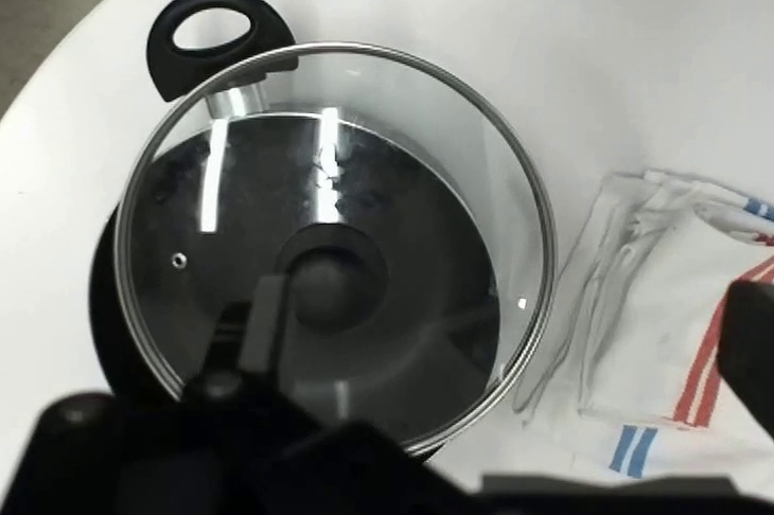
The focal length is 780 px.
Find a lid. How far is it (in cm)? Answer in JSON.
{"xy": [336, 172], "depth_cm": 42.6}
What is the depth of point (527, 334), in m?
0.445
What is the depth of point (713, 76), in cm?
51.0
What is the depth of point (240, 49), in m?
0.421
